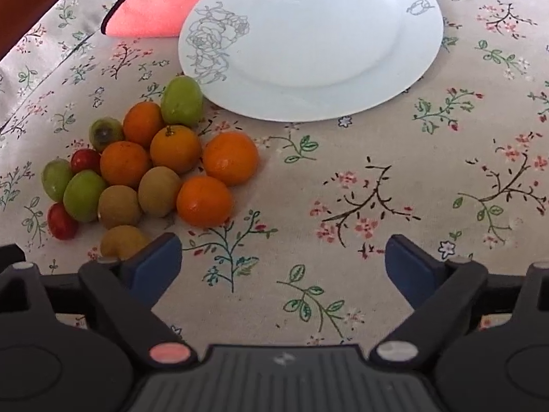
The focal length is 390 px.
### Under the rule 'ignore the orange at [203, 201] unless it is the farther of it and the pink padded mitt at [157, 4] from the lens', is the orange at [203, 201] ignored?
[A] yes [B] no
A

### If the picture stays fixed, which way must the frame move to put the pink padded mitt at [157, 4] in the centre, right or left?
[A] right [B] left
B

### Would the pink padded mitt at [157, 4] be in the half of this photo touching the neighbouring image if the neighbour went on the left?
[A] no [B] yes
B

